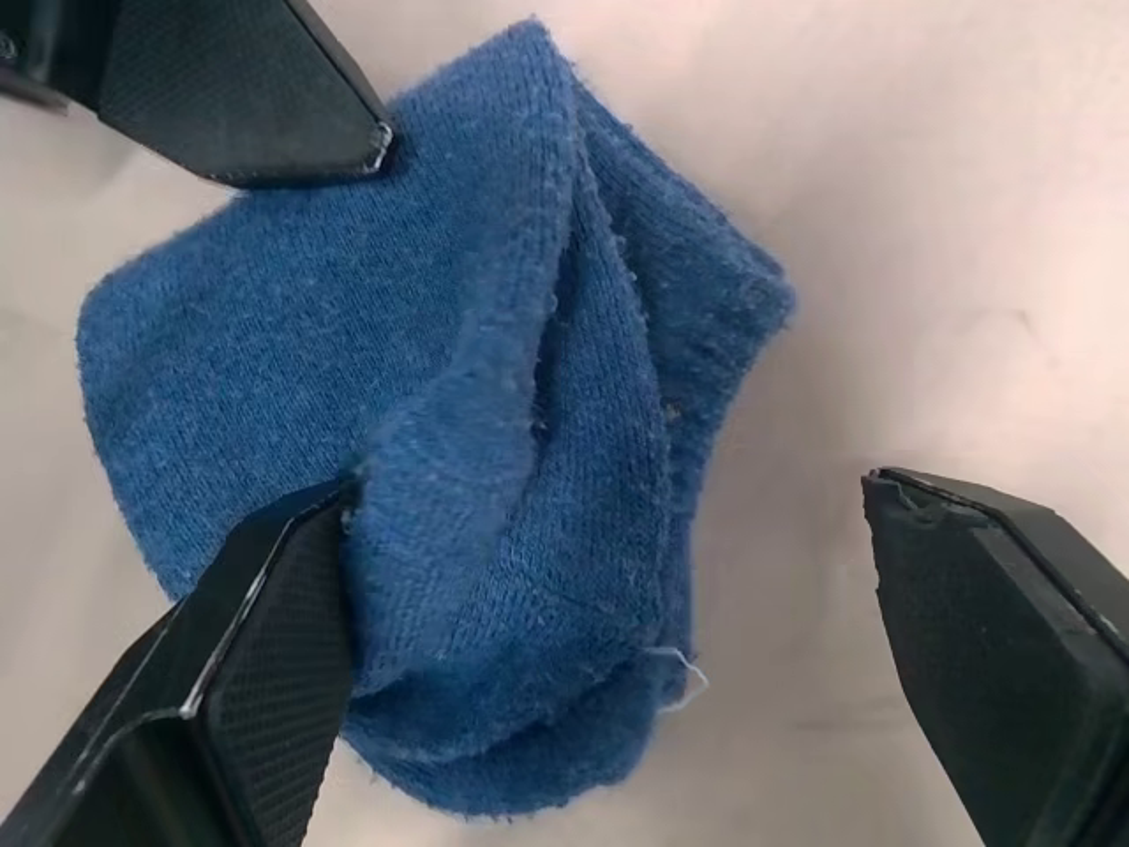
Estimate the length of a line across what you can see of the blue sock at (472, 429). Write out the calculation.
Physical size: about 10.3 cm
Edge pixels: (240, 195), (694, 653)
Size in the image = sqrt((694 - 240)^2 + (653 - 195)^2) = 645 px
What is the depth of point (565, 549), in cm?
8.8
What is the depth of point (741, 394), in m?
0.110
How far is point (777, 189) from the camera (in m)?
0.115
